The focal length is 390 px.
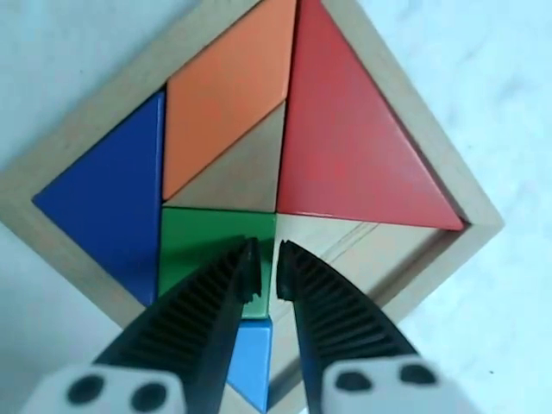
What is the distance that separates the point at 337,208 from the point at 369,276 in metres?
0.032

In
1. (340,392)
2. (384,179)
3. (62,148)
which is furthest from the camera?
(384,179)

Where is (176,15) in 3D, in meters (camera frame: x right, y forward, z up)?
(-0.033, 0.118, 0.058)

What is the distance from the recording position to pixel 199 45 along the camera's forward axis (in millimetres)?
113

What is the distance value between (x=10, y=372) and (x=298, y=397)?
97mm

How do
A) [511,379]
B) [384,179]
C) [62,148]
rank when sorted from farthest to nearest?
[511,379]
[384,179]
[62,148]

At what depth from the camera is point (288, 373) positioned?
0.143 m

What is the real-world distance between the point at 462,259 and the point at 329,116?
7.2cm

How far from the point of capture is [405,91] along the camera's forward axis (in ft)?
0.416

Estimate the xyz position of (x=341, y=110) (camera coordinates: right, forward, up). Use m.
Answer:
(0.018, 0.124, 0.031)

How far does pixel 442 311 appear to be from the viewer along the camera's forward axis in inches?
6.07

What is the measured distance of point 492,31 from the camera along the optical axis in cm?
14.0

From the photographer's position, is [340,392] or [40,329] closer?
[340,392]

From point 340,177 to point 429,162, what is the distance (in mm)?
32

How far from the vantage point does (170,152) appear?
0.115 metres

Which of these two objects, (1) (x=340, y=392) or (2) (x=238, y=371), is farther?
(2) (x=238, y=371)

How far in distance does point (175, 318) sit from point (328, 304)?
3.7cm

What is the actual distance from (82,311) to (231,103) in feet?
0.272

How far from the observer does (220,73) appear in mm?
115

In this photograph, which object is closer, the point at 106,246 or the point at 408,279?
the point at 106,246

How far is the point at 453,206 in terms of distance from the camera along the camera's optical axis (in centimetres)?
14.0

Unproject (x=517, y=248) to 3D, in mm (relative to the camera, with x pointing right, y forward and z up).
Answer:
(93, 156, -17)

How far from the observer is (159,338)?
88mm
